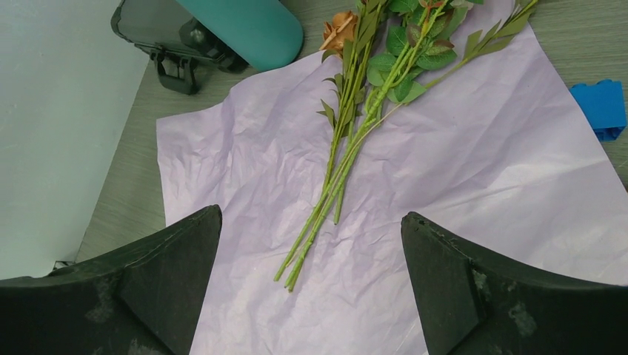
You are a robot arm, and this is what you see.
When the blue block at (598, 97) and the teal vase are slid together sideways, which edge of the teal vase makes contact, left or right?
1: right
2: left
1
If a tool must reach the teal vase from the side not facing the blue block at (598, 97), is that right or left, from the camera's view?
1: right
2: left
2
If depth is the z coordinate along the optical axis, pointing away from the lens, is the depth of the teal vase lower than that of the blue block at (598, 97)?
1: yes
2: no
2
Suppose someone stood far beyond both objects, looking straight back toward the camera. Which would be nearer to them, the blue block at (598, 97) or the teal vase?
1: the blue block
2: the teal vase
2
